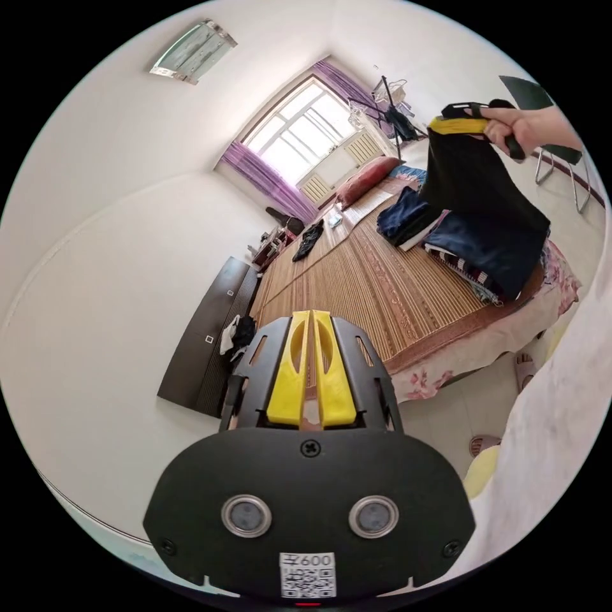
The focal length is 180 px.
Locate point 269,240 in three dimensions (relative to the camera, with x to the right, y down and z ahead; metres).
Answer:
(-0.736, -1.387, 3.300)

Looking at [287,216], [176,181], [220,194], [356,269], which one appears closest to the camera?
[356,269]

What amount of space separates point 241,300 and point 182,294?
94.2 centimetres

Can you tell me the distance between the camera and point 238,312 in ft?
8.534

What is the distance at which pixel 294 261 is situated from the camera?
7.322 feet

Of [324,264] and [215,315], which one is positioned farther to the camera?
[215,315]

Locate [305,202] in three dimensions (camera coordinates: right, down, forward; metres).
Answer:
(-0.083, -3.263, 4.797)

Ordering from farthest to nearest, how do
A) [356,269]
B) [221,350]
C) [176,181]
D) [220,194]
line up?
1. [220,194]
2. [176,181]
3. [221,350]
4. [356,269]

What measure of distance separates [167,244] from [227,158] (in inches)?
146.10

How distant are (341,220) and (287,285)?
0.949 meters

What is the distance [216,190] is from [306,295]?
440.9 cm

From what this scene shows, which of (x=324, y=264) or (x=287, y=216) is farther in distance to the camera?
(x=287, y=216)

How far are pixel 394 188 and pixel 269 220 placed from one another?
4549mm

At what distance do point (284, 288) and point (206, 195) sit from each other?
3557 millimetres

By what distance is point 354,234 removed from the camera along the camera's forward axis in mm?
1443

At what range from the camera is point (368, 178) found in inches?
61.63

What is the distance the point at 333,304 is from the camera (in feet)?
3.981

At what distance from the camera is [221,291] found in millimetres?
2578

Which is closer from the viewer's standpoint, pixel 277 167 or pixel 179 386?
pixel 179 386

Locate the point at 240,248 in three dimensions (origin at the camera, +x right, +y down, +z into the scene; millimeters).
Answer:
(-1410, -1323, 3495)

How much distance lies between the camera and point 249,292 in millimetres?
2974

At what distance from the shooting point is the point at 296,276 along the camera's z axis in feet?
6.414

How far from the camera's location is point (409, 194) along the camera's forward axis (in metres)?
0.838
